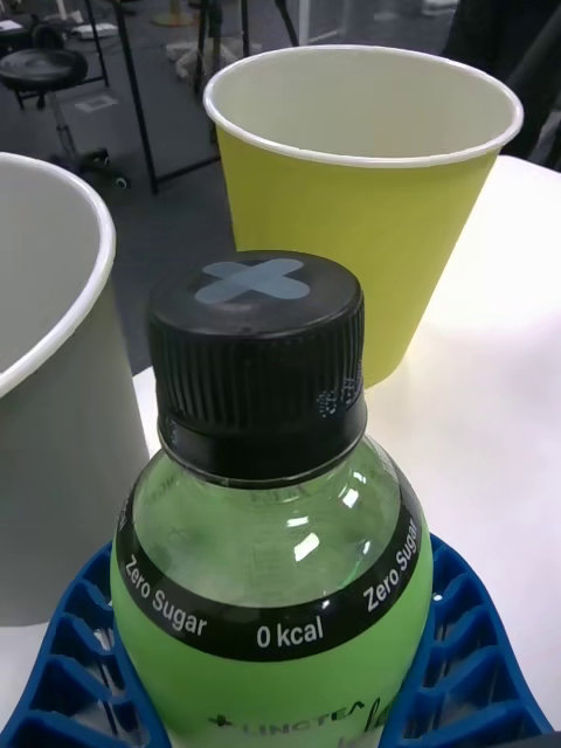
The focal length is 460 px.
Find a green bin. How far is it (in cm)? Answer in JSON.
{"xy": [351, 222], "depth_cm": 27.3}
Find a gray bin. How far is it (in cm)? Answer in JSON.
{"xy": [47, 468], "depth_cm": 19.0}
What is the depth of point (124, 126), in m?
2.480
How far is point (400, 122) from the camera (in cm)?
38.3
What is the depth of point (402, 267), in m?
0.309
